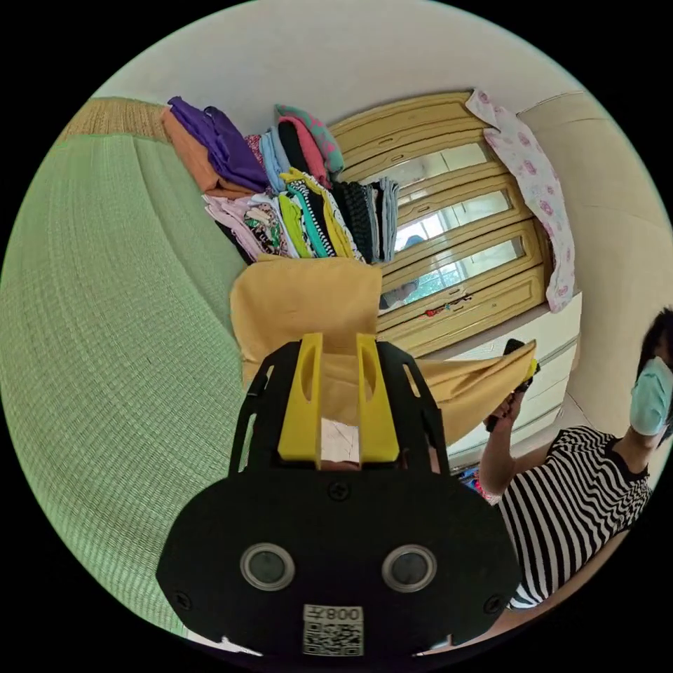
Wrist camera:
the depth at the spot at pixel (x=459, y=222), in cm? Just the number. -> 105
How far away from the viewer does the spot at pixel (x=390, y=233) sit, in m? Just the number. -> 0.87
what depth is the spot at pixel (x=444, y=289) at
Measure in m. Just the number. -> 1.30
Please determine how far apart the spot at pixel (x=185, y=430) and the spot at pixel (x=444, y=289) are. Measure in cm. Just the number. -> 156
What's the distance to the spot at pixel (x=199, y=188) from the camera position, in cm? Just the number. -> 34
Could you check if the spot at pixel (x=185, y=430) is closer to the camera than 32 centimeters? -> Yes
